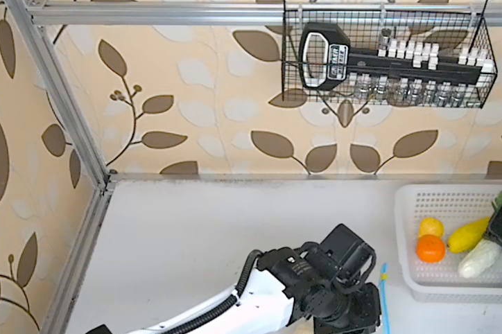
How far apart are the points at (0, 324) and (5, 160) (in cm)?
29.2
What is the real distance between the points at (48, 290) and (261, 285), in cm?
71.2
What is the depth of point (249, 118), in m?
1.139
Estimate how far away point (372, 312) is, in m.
0.715
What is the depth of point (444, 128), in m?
1.166
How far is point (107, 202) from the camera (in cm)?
120.5
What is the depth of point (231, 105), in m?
1.102
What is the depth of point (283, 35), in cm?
95.8
